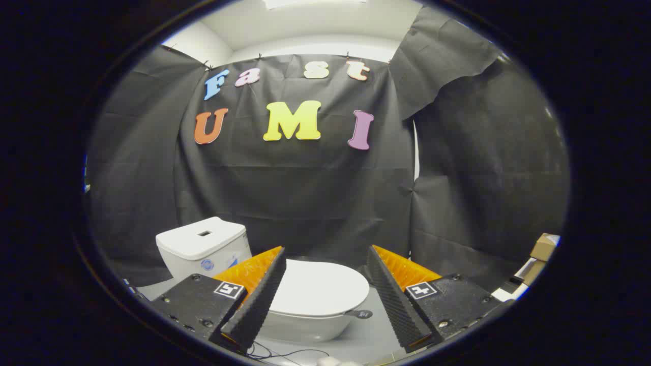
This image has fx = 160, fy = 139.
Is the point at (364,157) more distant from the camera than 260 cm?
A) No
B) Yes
A
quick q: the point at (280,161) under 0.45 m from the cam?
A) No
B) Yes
A
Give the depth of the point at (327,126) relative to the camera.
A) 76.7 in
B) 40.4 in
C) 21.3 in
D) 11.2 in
B
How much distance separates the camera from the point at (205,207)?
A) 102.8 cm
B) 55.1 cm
A
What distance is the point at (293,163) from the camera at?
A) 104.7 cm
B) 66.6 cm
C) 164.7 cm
A
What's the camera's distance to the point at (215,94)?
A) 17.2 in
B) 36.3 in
B
